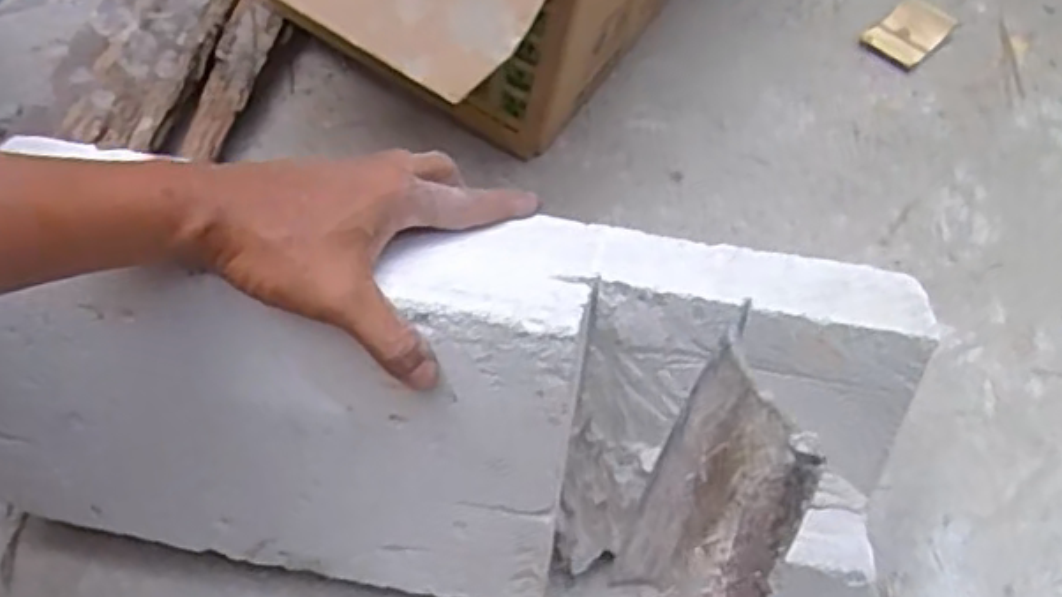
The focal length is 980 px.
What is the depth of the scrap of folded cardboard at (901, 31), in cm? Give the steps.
Edges: (880, 57), (939, 10)
Real span ≈ 6.8 cm
Span in the image = √((939 - 880)² + (57 - 10)²) = 75 px
Distance from the camera = focal length × real span / span in the image = 980 × 6.8 / 75 = 88.9 cm
